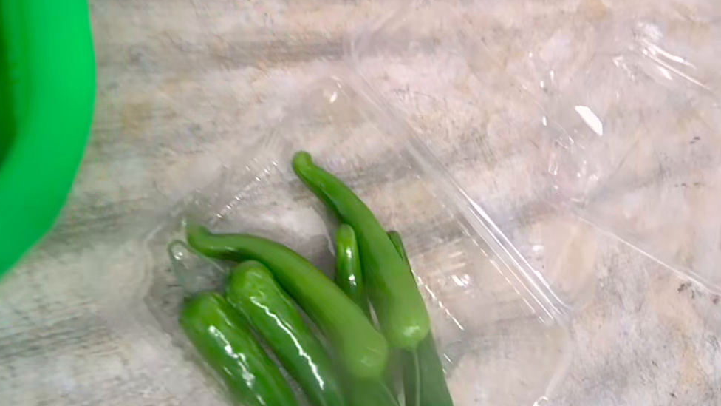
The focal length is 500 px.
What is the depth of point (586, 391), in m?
0.29
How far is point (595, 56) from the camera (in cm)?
37.7
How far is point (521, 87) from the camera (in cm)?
33.8
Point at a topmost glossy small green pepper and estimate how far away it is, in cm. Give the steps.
Location: (391, 288)
Edges: (325, 171), (418, 342)
Apparent span = √((418 − 325)² + (342 − 171)²) = 195 px
True span ≈ 8.8 cm
Distance = focal length × true span / apparent span = 500 × 8.8 / 195 = 22.6 cm
